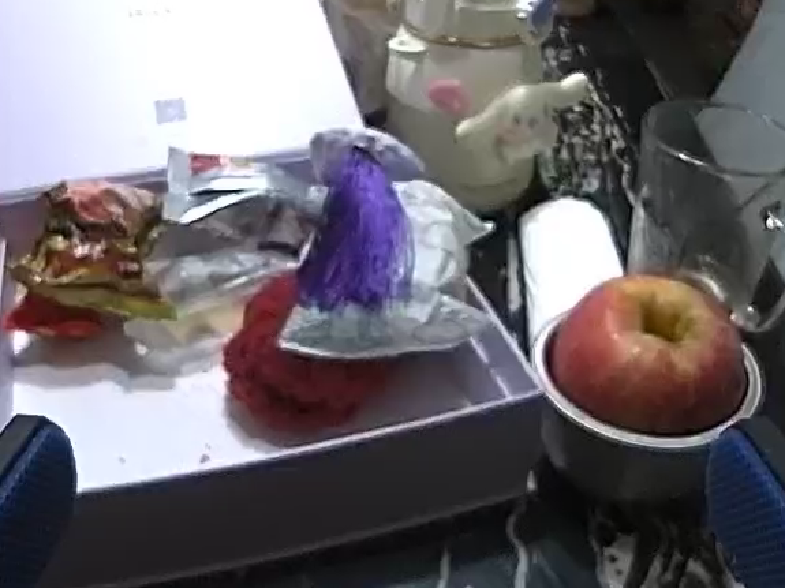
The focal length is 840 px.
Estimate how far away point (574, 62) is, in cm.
80.4
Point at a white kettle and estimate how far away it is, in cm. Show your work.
Position in the image: (474, 104)
Edge pixels: (386, 87), (548, 29)
Span in pixels = √((548 − 386)² + (87 − 29)²) = 172 px
Real span ≈ 10.3 cm
Distance = focal length × real span / span in pixels = 840 × 10.3 / 172 = 50.3 cm
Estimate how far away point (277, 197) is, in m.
0.436
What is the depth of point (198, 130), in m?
0.479
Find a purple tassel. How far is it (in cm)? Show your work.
Position in the image: (359, 251)
Edge pixels: (320, 221), (412, 253)
Span in pixels = √((412 − 320)² + (253 − 221)²) = 97 px
Real span ≈ 4.2 cm
Distance = focal length × real span / span in pixels = 840 × 4.2 / 97 = 36.4 cm
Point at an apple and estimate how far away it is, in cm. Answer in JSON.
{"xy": [649, 356], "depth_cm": 30.1}
